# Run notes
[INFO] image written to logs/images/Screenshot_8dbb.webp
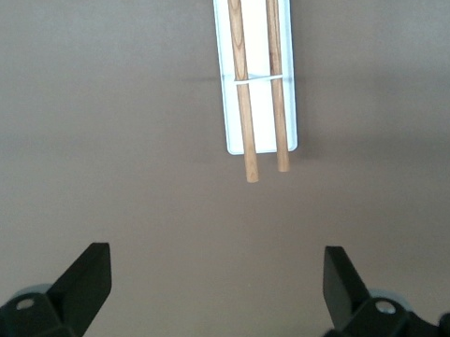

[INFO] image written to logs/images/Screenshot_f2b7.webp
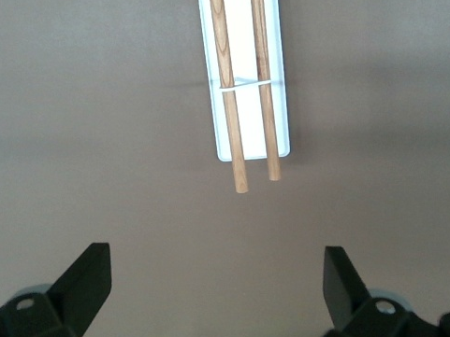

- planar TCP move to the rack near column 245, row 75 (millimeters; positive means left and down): (-17, -109)
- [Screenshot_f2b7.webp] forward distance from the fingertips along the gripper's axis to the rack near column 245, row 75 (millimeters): 358
